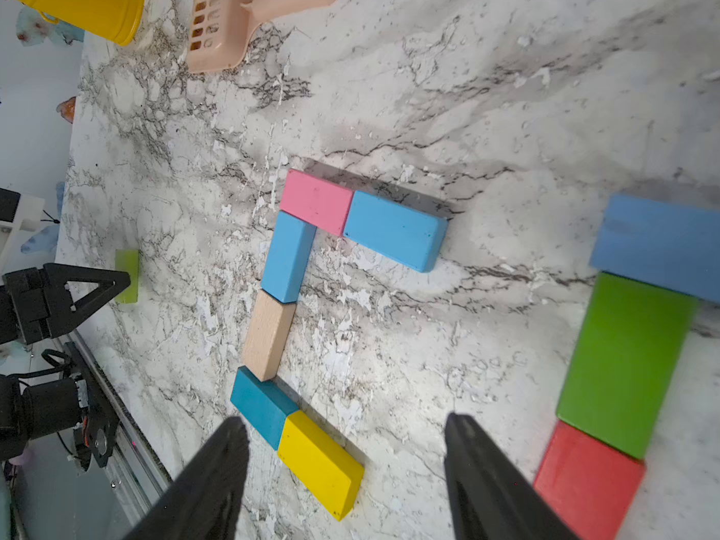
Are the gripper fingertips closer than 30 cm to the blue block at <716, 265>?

yes

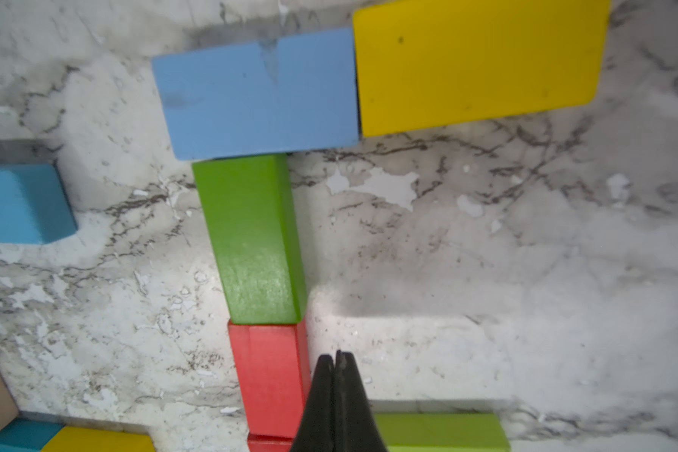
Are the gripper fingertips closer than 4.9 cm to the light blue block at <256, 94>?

no

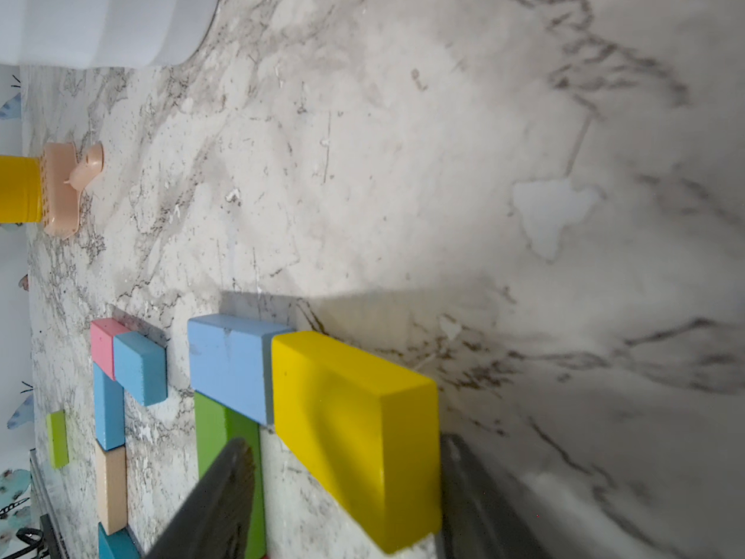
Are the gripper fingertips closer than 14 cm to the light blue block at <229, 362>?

yes

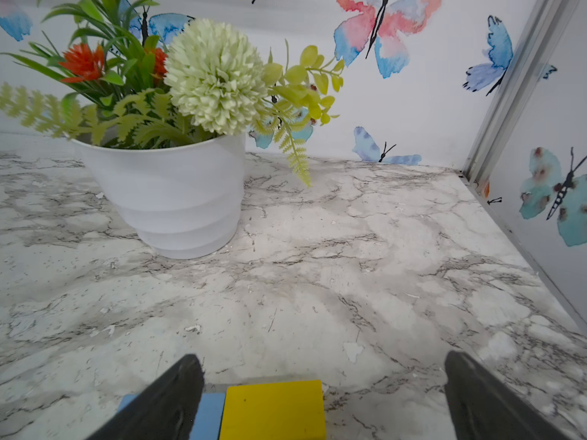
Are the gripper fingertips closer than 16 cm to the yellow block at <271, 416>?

yes

